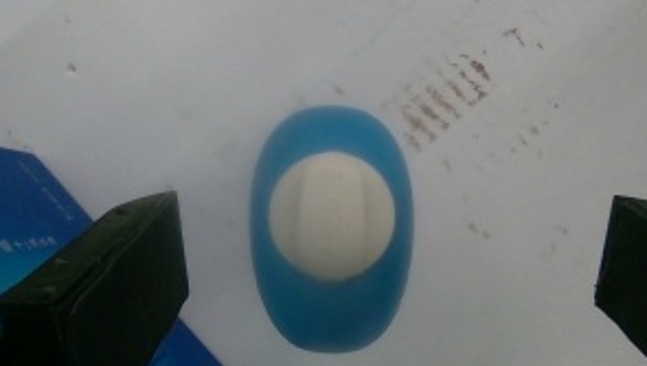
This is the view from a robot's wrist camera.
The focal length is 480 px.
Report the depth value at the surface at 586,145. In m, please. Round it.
0.31 m
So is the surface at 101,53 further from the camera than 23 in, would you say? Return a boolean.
false
